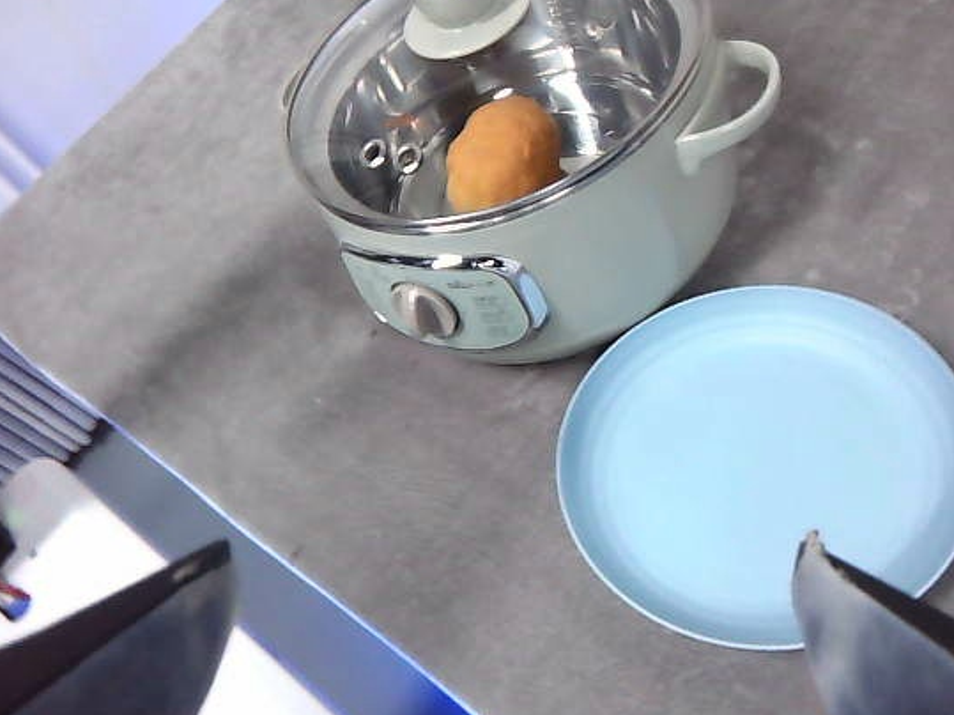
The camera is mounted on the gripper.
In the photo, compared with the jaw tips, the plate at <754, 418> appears higher.
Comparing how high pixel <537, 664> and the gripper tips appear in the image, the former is lower.
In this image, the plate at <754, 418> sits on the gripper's right.
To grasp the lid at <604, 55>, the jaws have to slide right.
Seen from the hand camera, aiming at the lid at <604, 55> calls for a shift up.
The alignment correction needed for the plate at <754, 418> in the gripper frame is 12.6 cm to the right and 8.6 cm down.
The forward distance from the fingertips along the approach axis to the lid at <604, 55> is 41.6 cm.
